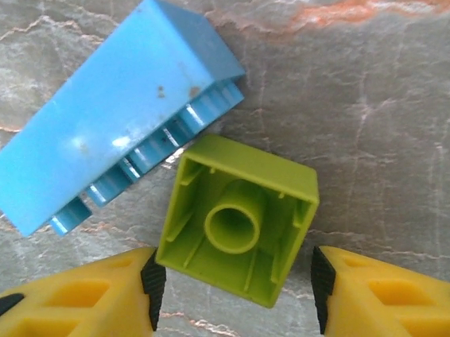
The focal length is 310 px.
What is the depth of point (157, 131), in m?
0.065
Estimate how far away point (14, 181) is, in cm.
7.4
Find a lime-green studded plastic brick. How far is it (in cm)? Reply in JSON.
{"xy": [245, 202], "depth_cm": 7.2}
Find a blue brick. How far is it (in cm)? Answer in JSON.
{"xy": [157, 83], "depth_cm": 6.1}
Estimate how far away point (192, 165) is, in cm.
7.5
